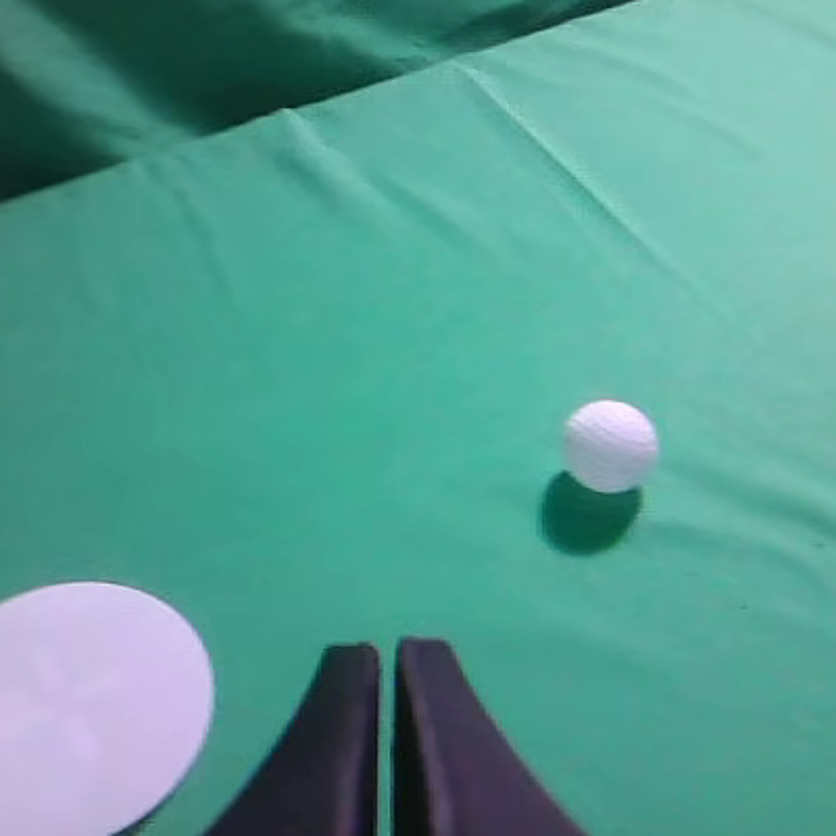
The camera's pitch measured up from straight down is 46°.
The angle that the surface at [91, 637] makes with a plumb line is 84°.
